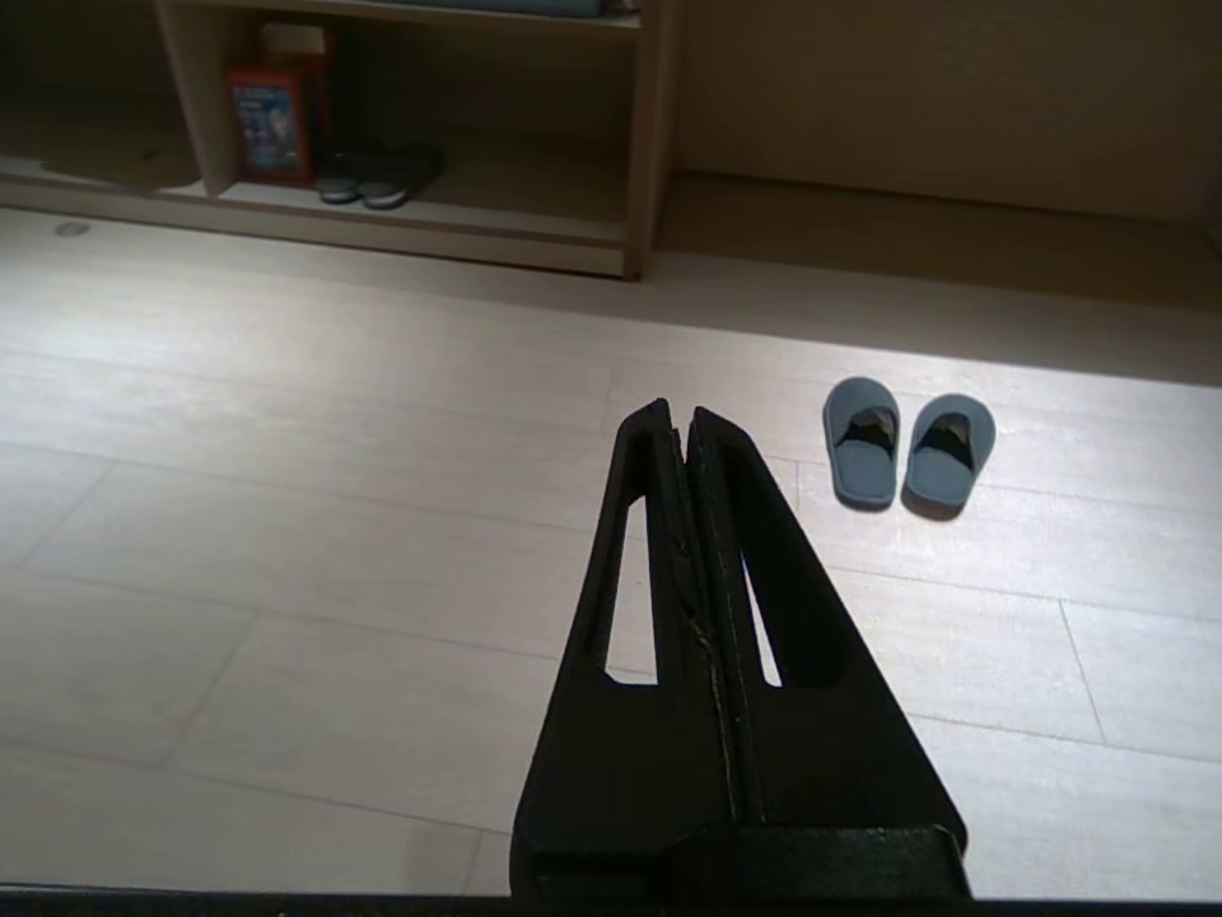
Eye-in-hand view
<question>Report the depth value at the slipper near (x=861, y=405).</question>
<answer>From the viewpoint of this photo, the slipper near (x=861, y=405) is 46.5 in away.</answer>
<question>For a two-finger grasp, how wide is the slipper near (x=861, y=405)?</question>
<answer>The real-world width of the slipper near (x=861, y=405) is close to 3.8 in.</answer>
